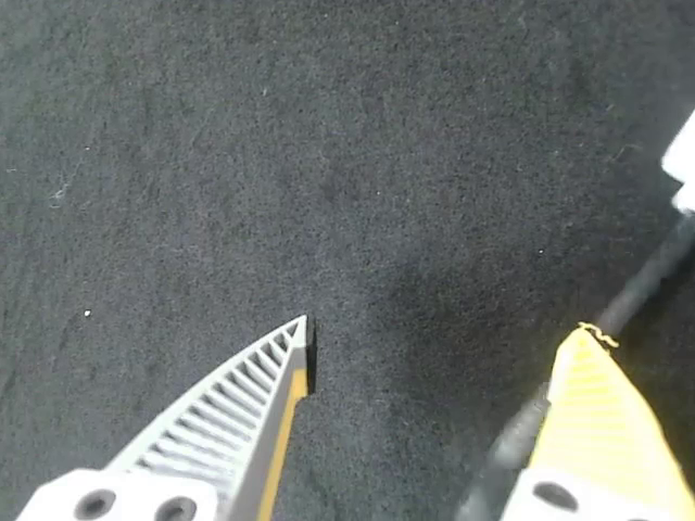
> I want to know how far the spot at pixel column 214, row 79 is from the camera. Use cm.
17.8
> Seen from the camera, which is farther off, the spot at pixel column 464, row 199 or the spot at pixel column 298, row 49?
spot at pixel column 298, row 49
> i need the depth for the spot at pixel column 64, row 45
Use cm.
20.5
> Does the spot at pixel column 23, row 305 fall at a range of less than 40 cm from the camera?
yes
